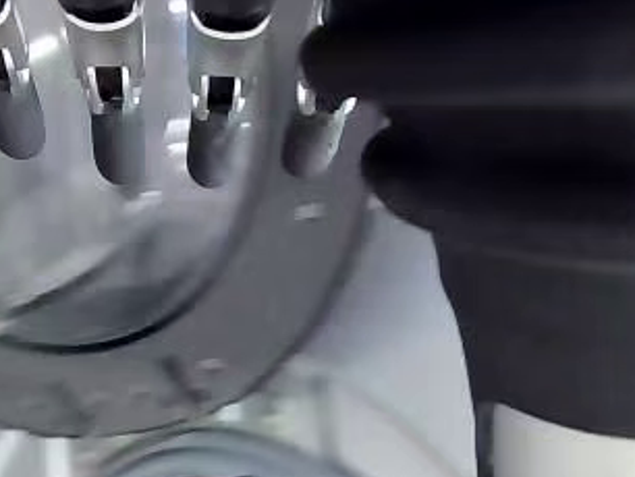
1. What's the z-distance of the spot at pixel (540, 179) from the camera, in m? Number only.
0.065
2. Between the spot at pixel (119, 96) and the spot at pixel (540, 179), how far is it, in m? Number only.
0.122
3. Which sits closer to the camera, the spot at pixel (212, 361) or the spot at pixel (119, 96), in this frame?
spot at pixel (119, 96)
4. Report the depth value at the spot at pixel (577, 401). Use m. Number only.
0.079
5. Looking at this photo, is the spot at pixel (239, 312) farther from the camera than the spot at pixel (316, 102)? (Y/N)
Y
